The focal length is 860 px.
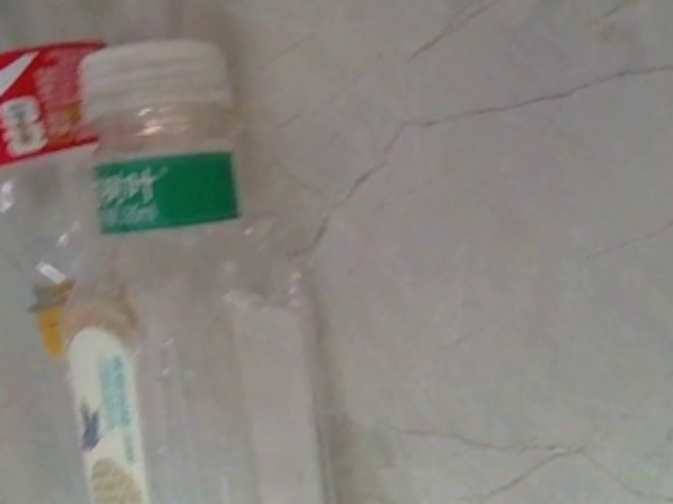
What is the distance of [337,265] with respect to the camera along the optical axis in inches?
9.34

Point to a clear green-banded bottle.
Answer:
[195, 428]

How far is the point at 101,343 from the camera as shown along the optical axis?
221mm

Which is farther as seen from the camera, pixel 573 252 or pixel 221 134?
pixel 221 134

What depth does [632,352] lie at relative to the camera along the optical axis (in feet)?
0.590

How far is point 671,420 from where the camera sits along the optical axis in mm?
177

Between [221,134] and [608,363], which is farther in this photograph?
[221,134]

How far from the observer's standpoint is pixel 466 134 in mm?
194

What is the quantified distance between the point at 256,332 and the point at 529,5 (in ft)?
0.458

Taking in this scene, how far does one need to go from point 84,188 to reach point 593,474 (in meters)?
0.161

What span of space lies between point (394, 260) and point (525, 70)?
0.064 metres

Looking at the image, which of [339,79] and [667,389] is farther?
[339,79]

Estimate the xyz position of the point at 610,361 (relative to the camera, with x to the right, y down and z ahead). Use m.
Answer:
(0.059, 0.023, 0.184)

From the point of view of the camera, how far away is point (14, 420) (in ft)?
1.432

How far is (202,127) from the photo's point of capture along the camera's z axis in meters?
0.231

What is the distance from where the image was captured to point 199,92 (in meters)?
0.230

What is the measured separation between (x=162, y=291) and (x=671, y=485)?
0.423 feet

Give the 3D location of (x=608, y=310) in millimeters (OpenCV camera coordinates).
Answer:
(58, 12, 181)
